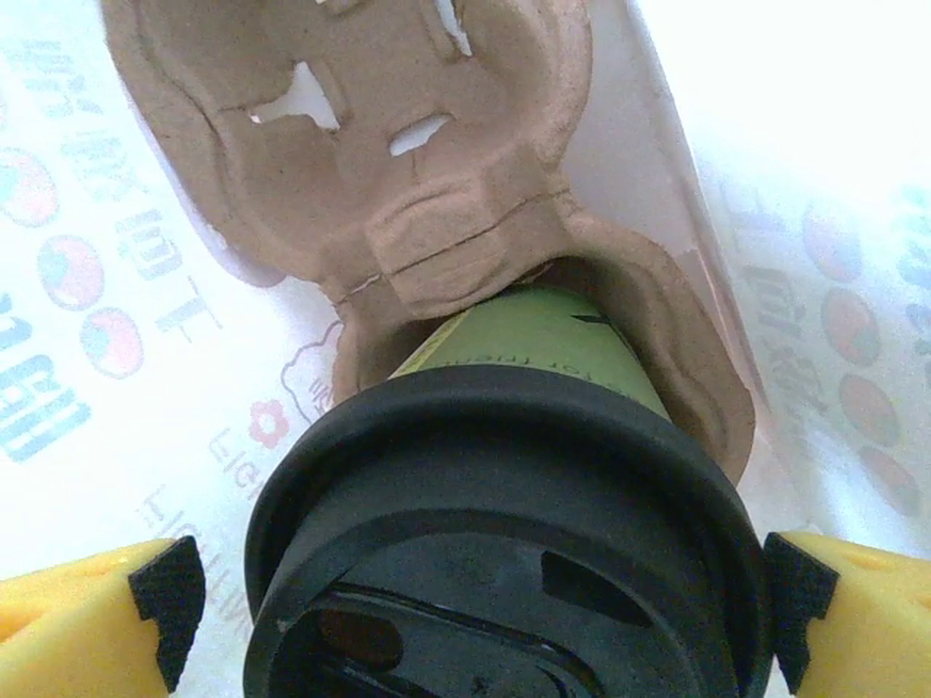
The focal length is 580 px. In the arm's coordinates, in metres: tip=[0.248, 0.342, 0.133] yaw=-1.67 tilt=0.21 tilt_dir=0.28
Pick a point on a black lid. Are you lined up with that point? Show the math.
Black lid: pixel (512, 531)
Going straight down, the gripper lands at: (477, 567)
Error right in the picture ~ 0.006 m
Error up in the picture ~ 0.018 m
Picture right, in the arm's axes = (cos(yaw), sin(yaw)) = (cos(-1.67), sin(-1.67)) = (-0.099, -0.995)
Picture up, in the arm's axes = (-sin(yaw), cos(yaw)) = (0.995, -0.099)
Move = error right * picture right + error up * picture up = 0.006 * (-0.099, -0.995) + 0.018 * (0.995, -0.099) = (0.017, -0.008) m
Target = tip + move = (0.248, 0.342) + (0.017, -0.008) = (0.265, 0.334) m
Distance to move = sqrt(0.017**2 + (-0.008)**2) = 0.019 m
Lined up (within 0.02 m)? 0.019 < 0.02, so yes
